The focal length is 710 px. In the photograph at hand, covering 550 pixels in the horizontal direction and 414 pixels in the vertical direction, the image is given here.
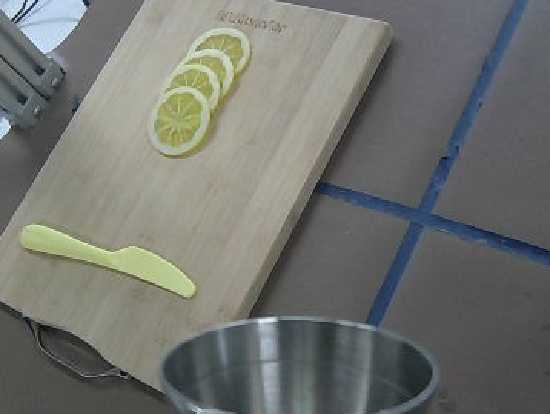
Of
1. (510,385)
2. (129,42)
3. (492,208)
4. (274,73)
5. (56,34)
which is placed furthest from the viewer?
(56,34)

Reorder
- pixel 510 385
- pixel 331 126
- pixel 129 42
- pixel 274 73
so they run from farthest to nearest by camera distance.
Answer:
1. pixel 129 42
2. pixel 274 73
3. pixel 331 126
4. pixel 510 385

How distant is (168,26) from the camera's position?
64.4 centimetres

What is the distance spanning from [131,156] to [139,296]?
0.416ft

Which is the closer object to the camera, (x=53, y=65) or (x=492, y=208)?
(x=492, y=208)

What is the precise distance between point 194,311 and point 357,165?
16.3cm

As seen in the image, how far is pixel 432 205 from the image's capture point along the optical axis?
0.507 m

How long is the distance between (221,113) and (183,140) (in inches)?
1.51

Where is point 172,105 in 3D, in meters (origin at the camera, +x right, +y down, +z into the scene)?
(-0.085, -0.084, 0.592)

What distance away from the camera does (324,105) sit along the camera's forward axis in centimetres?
55.4

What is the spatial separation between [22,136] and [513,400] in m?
0.480

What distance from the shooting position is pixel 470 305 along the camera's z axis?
469 millimetres

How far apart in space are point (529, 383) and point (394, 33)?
0.292 m

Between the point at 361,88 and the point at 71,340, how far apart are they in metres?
0.299

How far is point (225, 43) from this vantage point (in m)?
0.606

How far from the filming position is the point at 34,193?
0.610 m

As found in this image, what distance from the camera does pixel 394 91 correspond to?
0.559 meters

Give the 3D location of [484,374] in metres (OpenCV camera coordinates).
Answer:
(0.130, 0.104, 0.447)

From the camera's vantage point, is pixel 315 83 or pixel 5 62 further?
pixel 5 62

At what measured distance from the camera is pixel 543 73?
525 mm

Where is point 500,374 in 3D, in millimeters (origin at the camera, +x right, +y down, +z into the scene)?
(139, 104, 444)

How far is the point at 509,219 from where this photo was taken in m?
0.486

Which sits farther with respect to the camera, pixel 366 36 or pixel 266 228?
pixel 366 36
